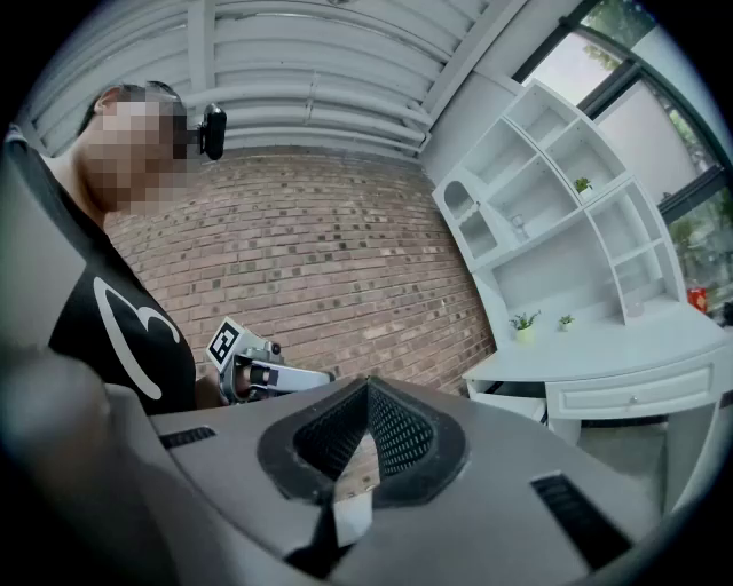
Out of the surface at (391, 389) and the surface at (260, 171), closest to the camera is the surface at (391, 389).
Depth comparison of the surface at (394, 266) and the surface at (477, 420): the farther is the surface at (394, 266).
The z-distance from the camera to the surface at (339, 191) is 101.8 cm.
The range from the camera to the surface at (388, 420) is 7.8 cm.
